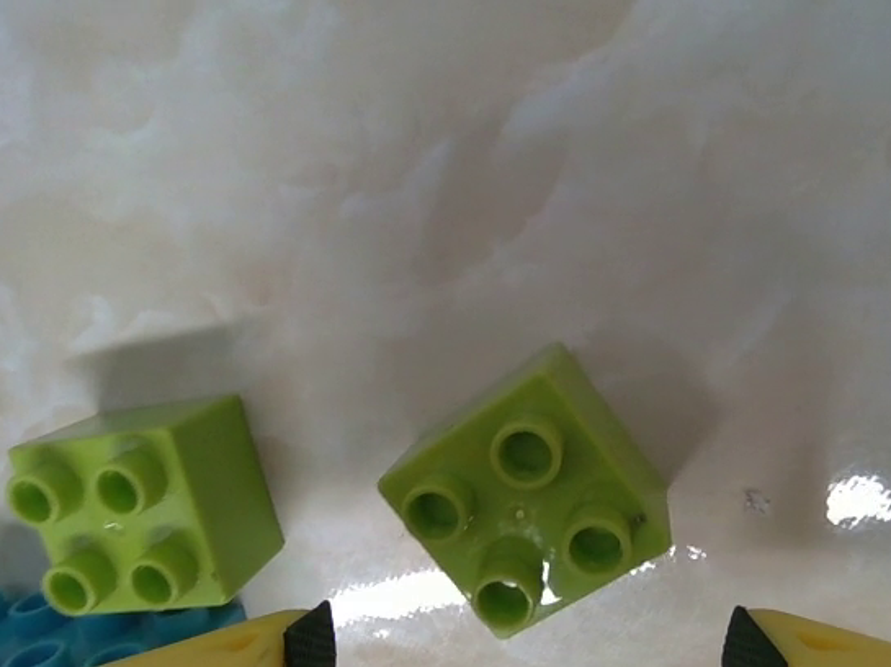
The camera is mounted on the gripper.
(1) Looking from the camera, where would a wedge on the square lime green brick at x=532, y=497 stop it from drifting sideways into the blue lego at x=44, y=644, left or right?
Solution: Left.
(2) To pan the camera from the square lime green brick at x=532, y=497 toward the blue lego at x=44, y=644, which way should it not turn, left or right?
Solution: Right.
